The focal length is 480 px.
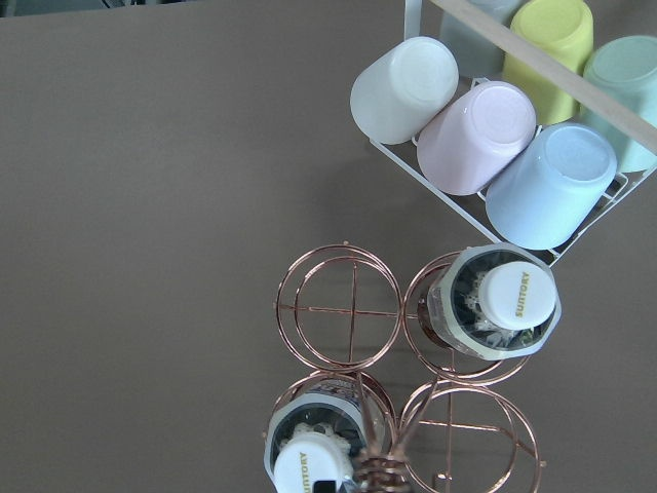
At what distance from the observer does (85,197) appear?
0.564 m

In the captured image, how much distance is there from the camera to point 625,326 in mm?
445

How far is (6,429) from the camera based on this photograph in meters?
0.506

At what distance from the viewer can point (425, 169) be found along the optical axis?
16.39 inches

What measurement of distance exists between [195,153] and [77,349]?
25.3 centimetres

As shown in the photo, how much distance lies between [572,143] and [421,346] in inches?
9.06

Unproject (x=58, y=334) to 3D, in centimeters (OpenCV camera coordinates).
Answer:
(-29.9, 9.4, 52.5)

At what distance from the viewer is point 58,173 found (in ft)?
1.897

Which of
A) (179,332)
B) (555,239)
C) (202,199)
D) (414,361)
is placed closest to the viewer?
(555,239)

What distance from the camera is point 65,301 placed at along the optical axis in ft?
1.753

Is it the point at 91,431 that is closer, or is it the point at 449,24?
the point at 449,24

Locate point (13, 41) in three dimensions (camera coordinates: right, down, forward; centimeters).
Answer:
(-42.6, -28.1, 64.0)

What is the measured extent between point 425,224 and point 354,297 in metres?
0.106

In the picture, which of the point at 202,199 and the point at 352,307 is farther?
the point at 202,199

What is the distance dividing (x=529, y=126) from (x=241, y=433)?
378mm

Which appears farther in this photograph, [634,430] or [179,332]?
[179,332]

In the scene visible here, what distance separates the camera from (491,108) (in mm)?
346

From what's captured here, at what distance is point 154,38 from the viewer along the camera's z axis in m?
0.608

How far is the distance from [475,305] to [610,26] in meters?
0.411

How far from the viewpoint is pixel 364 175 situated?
52.2 cm

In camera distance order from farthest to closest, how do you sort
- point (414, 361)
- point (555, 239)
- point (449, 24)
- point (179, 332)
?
point (179, 332) → point (414, 361) → point (449, 24) → point (555, 239)

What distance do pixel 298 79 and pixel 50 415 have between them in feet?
1.509

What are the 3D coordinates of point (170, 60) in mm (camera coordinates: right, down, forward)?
(-197, -236, 596)
